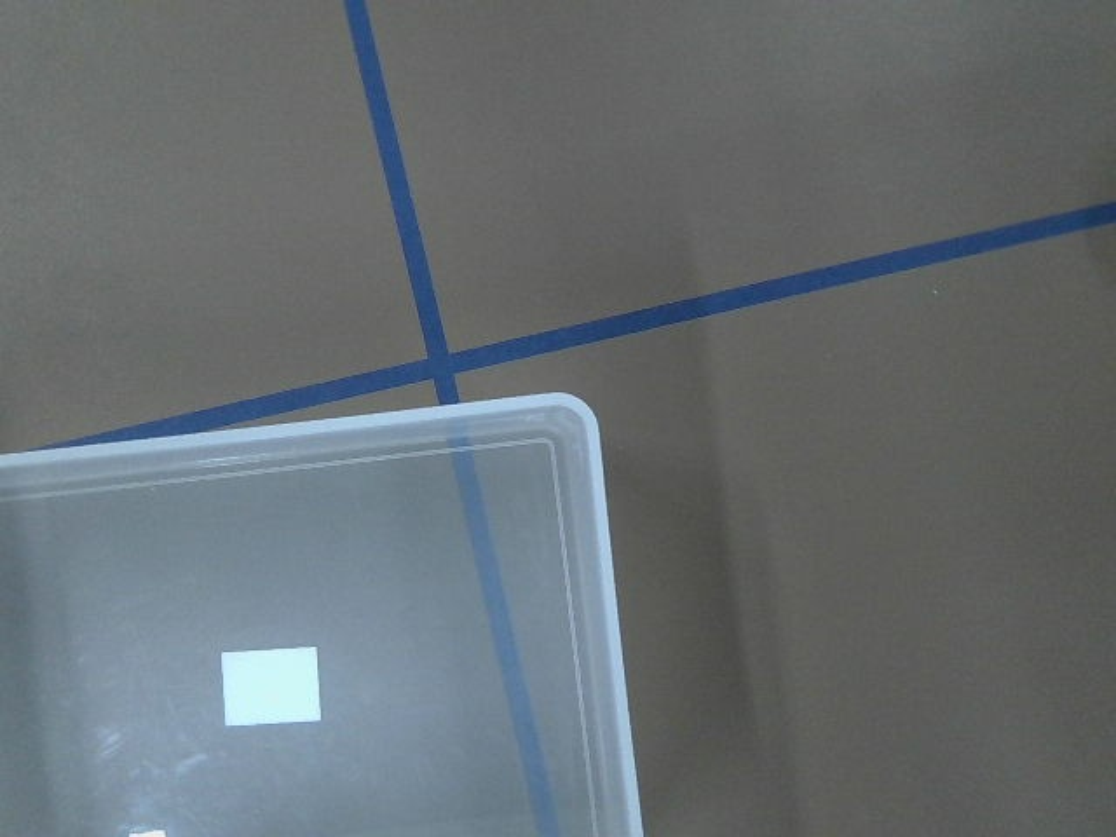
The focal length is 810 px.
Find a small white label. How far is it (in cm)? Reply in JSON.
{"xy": [269, 684], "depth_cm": 38.2}
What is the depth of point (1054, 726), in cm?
38.7
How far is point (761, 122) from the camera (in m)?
0.389
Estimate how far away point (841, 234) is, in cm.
38.9
